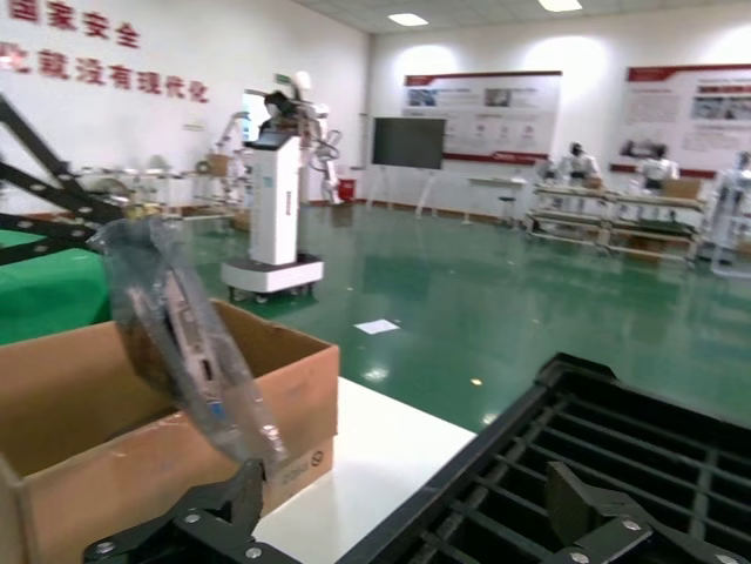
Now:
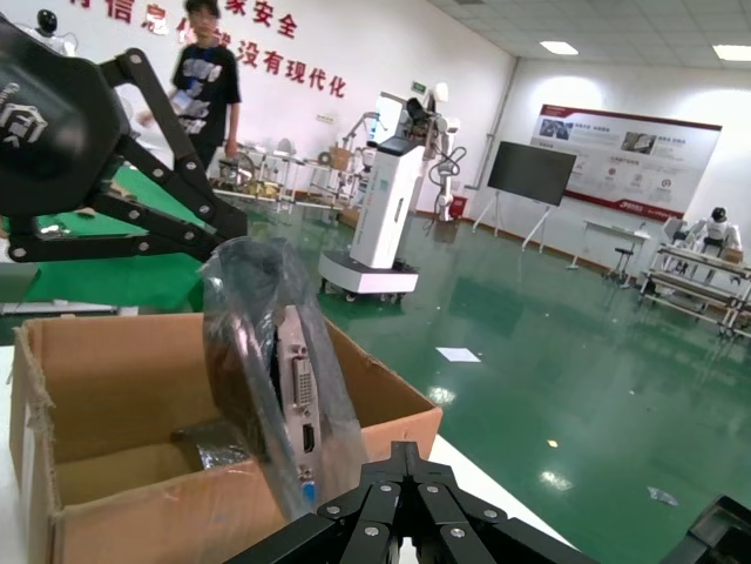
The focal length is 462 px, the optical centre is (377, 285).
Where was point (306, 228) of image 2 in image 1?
[201, 242]
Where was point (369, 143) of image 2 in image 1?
[245, 144]
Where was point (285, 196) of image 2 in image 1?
[170, 215]
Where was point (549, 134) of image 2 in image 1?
[417, 103]
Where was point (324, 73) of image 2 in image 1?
[180, 80]
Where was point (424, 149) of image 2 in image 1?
[299, 139]
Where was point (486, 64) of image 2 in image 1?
[343, 45]
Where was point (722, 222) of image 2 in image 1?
[581, 156]
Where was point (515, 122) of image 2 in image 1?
[384, 97]
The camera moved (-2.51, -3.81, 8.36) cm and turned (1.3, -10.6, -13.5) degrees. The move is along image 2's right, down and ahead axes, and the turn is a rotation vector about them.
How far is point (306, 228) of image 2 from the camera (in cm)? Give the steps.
Same point in image 1: (201, 242)
Lens distortion: small
With the camera's turn undone = (201, 242) rotated by (-1.3, 10.6, 13.5) degrees = (306, 226)
Disparity in y = 226 - 228 = -2 px, too small to triangulate
Depth ≈ 523.8 cm
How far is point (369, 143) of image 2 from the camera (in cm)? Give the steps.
Same point in image 1: (245, 144)
Lens distortion: small
With the camera's turn undone = (245, 144) rotated by (-1.3, 10.6, 13.5) degrees = (367, 143)
Disparity in x = 367 - 369 = -2 px, too small to triangulate
Depth ≈ 616.7 cm
